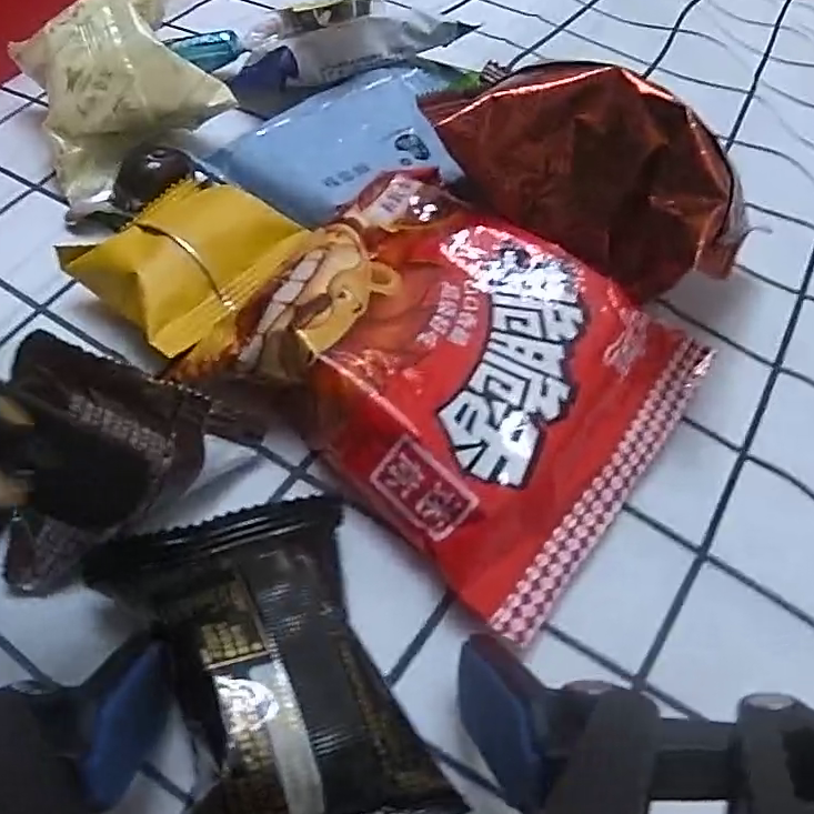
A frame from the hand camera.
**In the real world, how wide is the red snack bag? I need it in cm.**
10.0cm

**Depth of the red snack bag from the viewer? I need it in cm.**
18.7cm

